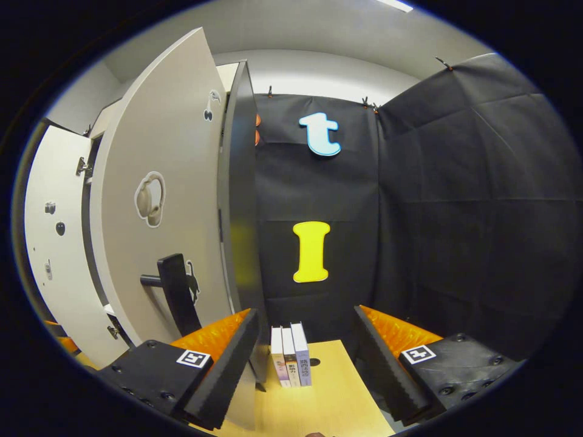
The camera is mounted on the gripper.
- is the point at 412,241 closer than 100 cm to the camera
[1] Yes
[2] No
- [1] Yes
